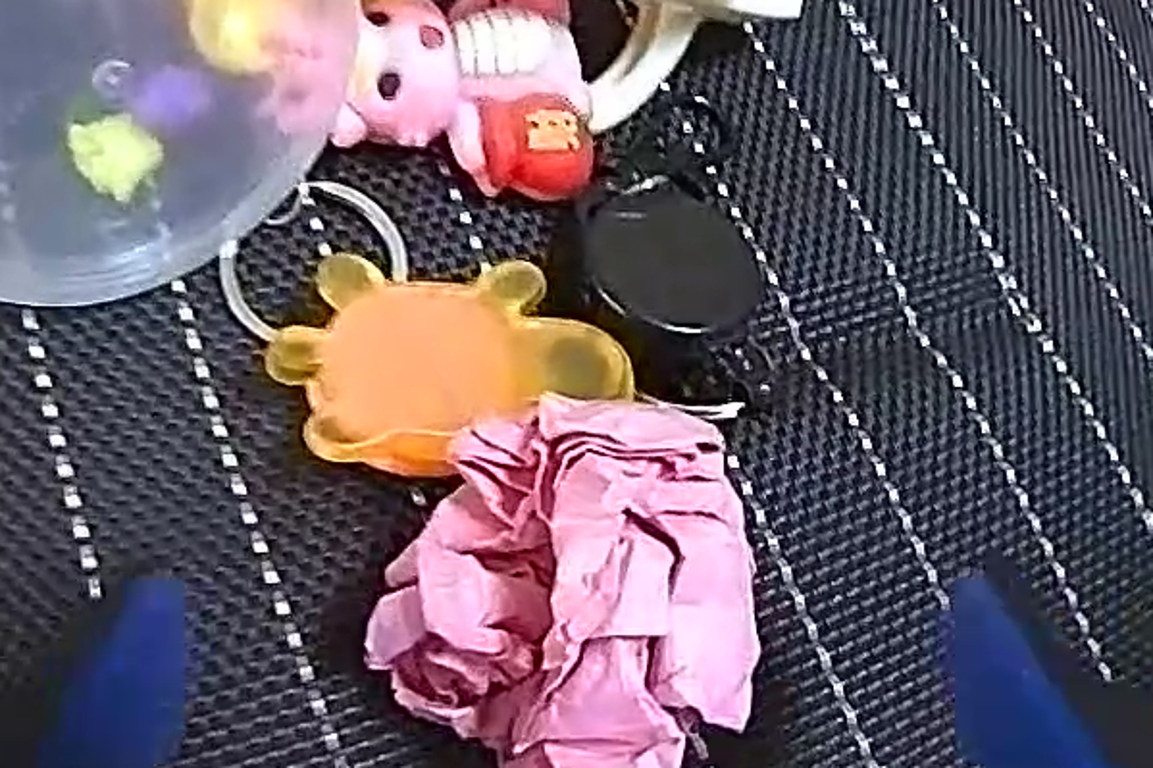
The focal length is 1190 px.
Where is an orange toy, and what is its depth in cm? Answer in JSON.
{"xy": [410, 362], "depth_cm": 13.6}
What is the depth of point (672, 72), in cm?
18.6
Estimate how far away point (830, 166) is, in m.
0.184
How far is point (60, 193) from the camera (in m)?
0.128
